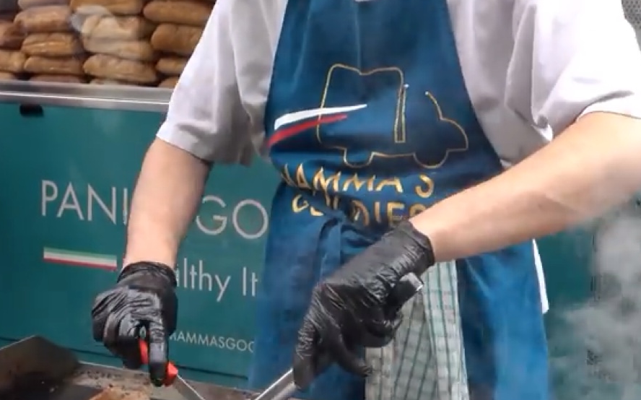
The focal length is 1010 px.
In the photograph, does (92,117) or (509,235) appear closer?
(509,235)

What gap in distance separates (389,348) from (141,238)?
0.54 metres

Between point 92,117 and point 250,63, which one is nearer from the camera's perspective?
point 250,63

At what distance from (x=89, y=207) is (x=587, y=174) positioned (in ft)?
7.03

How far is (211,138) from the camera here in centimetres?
213

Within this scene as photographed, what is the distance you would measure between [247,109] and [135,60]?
4.53 ft

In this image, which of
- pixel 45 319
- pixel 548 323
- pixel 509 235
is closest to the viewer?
pixel 509 235

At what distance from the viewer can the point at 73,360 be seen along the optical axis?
2169 millimetres

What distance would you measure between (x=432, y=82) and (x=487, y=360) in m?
0.54

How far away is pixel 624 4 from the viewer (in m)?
2.76

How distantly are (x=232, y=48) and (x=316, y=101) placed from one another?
26 cm

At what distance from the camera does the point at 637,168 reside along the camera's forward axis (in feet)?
5.32

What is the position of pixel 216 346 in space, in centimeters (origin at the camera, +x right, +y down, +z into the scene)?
(-33, 47, 326)

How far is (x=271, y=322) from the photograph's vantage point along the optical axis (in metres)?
2.09

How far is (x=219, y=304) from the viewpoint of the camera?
3.23m

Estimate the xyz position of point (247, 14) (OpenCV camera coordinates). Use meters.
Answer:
(-0.15, -0.38, 2.06)

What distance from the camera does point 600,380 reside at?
9.41 feet

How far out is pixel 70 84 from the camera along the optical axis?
341 cm

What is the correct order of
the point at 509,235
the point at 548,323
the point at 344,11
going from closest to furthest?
the point at 509,235, the point at 344,11, the point at 548,323

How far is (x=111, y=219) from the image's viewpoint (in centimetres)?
333

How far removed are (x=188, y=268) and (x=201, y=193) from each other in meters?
1.11

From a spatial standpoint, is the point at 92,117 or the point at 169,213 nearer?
the point at 169,213

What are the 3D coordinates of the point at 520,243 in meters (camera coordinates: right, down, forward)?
(0.37, 0.08, 1.85)
